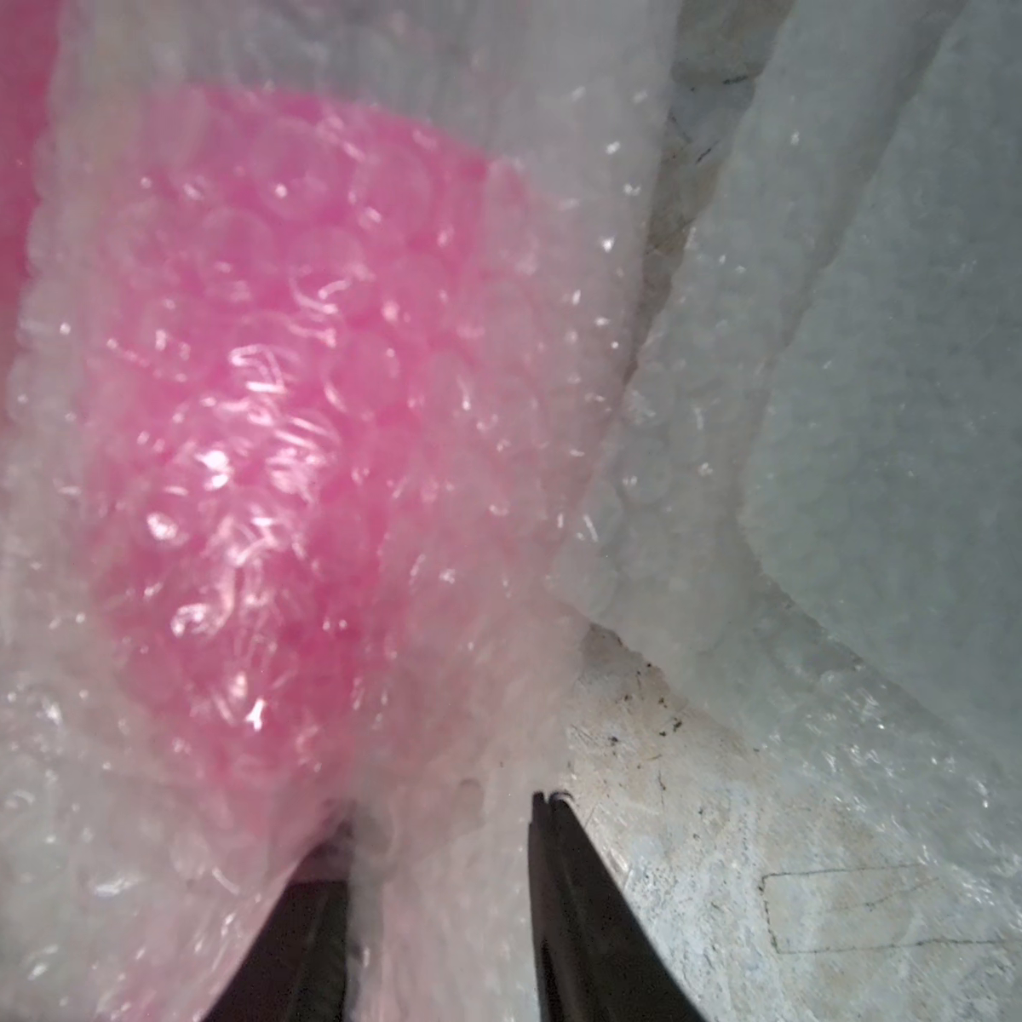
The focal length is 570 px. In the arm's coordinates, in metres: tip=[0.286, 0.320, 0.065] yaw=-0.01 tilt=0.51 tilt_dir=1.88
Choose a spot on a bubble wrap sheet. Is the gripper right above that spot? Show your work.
Bubble wrap sheet: pixel (966, 221)
Spot straight below the gripper: (473, 719)
Error right in the image ≈ 0.108 m
Error up in the image ≈ 0.110 m
Image right, in the arm's axes = (cos(yaw), sin(yaw)) = (cos(-0.01), sin(-0.01)) = (1.000, -0.010)
Image up, in the arm's axes = (-sin(yaw), cos(yaw)) = (0.010, 1.000)
Move = error right * image right + error up * image up = 0.108 * (1.000, -0.010) + 0.110 * (0.010, 1.000) = (0.109, 0.109) m
New position = tip + move = (0.286, 0.320) + (0.109, 0.109) = (0.395, 0.429) m
Length of the move = sqrt(0.109^2 + 0.109^2) = 0.154 m
Lined up (within 0.02 m)? 0.154 >= 0.02, so no
